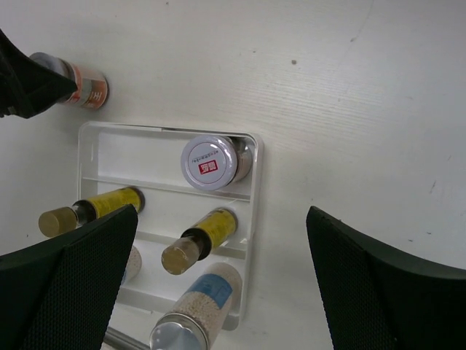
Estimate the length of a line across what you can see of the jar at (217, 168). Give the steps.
True size ≈ 5.7 cm
Opposite edges: (217, 135), (217, 189)
Apparent size = 189 − 135 = 54 px
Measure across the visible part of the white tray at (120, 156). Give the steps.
True size ≈ 27.7 cm
Opposite edges: (157, 310), (171, 129)
Apparent size = √((171 − 157)² + (310 − 129)²) = 182 px
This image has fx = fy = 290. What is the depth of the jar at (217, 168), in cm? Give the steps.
Depth = focal length × true size / apparent size = 290 × 5.7 / 54 = 30.6 cm
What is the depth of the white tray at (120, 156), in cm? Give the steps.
Depth = focal length × true size / apparent size = 290 × 27.7 / 182 = 44.1 cm
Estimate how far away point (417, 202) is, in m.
0.342
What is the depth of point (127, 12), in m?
0.430
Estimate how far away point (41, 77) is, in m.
0.333
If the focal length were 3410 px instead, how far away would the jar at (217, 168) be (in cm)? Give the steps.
Depth = focal length × true size / apparent size = 3410 × 5.7 / 54 = 359.9 cm
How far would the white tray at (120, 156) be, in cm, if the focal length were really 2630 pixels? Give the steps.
Depth = focal length × true size / apparent size = 2630 × 27.7 / 182 = 400.3 cm
